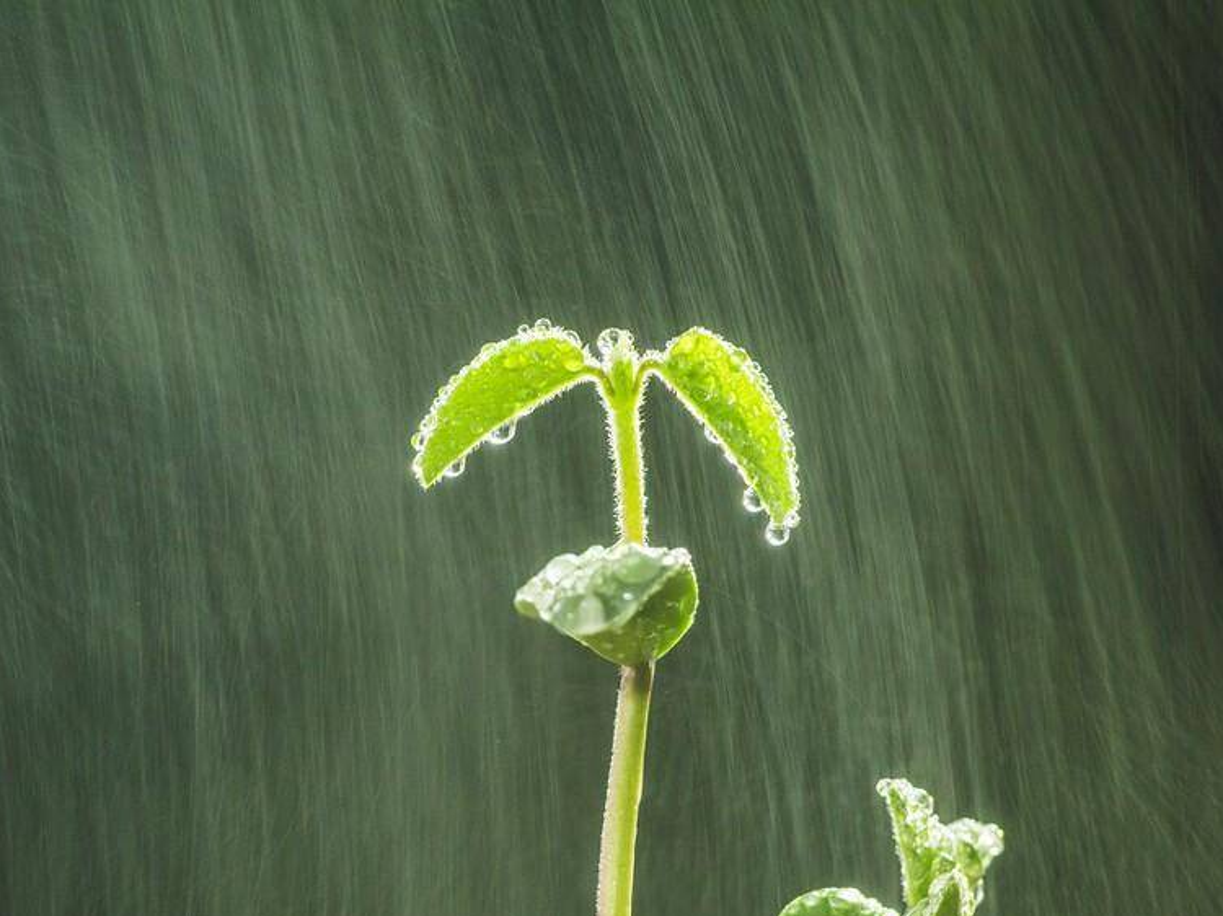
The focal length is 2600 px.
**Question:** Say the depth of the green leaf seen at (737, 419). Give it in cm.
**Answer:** It's about 28.5 cm away.

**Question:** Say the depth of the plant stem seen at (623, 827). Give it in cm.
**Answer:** It's about 27.9 cm away.

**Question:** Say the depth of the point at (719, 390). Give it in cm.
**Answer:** It's about 28.7 cm away.

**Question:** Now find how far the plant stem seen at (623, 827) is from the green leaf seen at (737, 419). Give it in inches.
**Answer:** Straight line: 1.8 in.

